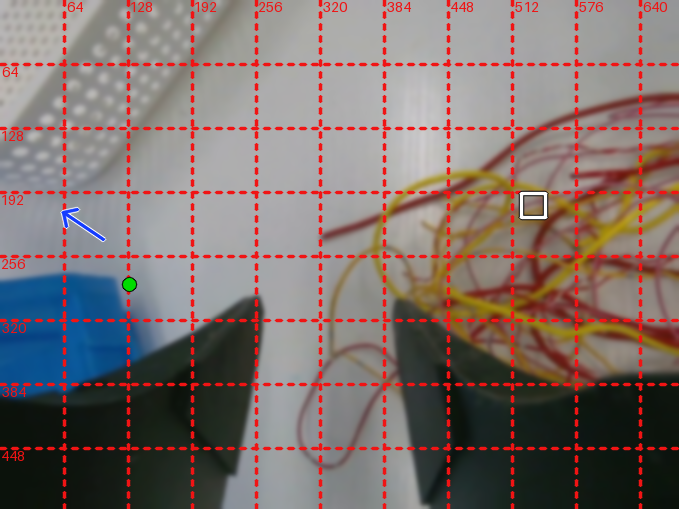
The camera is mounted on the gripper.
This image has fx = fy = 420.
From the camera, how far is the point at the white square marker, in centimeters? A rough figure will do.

Close to 21 cm.

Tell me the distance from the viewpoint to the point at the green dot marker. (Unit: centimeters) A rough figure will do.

27 cm from the camera.

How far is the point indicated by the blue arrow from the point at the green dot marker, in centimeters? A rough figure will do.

I get 8 cm.

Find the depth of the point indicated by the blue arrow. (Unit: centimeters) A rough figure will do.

I'd say 30 cm.

